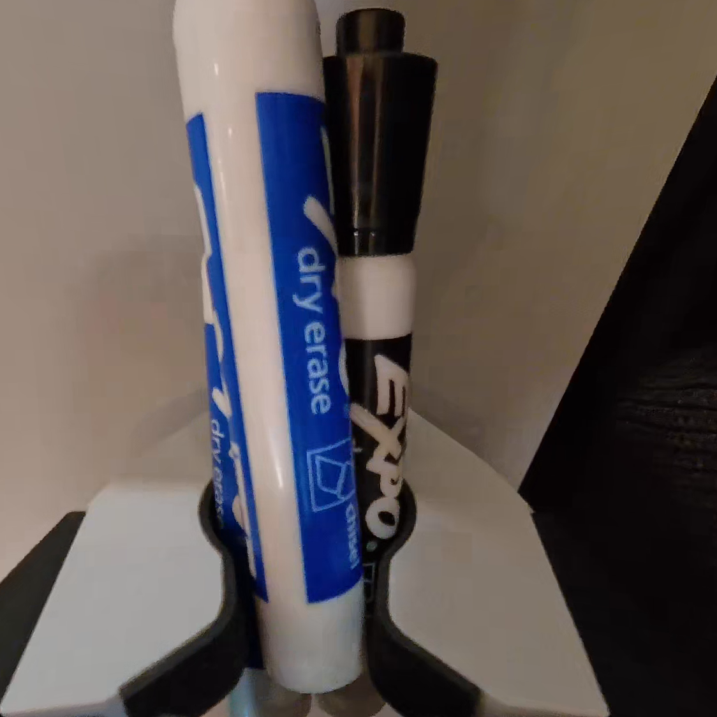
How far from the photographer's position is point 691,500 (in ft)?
0.54

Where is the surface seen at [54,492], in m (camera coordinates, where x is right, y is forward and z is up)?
(-0.091, 0.140, -0.041)

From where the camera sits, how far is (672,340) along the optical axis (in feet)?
0.59

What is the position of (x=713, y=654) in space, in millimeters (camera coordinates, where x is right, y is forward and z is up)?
(111, 158, -95)

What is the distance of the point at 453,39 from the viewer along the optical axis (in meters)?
0.16

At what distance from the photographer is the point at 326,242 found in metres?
0.07

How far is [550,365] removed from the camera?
0.552 ft

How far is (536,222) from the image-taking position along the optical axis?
0.16 meters

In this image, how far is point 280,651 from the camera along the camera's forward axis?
0.237 feet

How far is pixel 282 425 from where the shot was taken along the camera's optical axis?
0.07m

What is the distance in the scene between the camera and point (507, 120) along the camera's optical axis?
0.16 m

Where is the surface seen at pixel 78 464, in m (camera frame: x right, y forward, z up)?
(-0.083, 0.141, -0.032)
